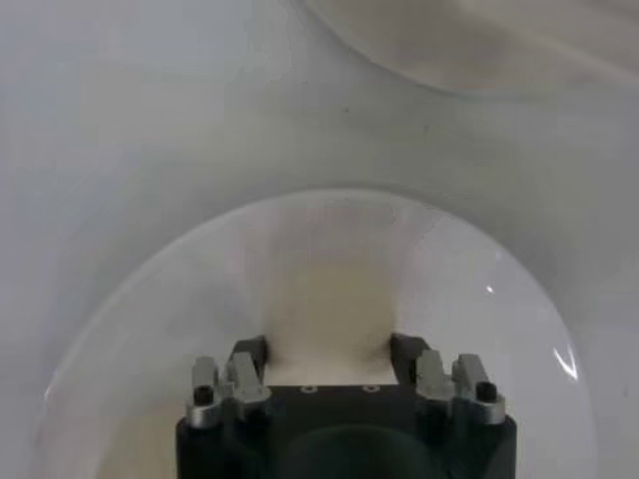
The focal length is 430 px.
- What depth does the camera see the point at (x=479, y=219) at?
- 10.5 in
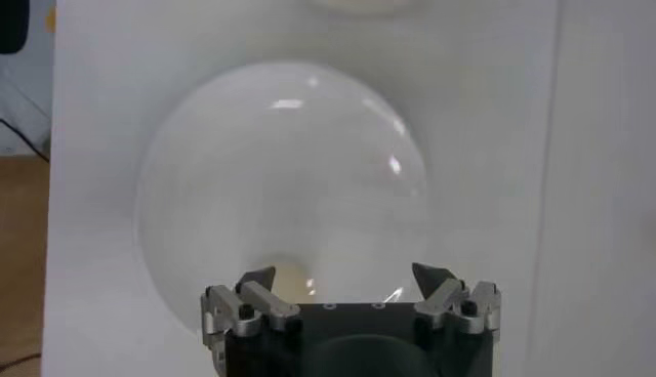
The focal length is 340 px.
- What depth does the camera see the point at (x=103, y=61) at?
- 12.6 in
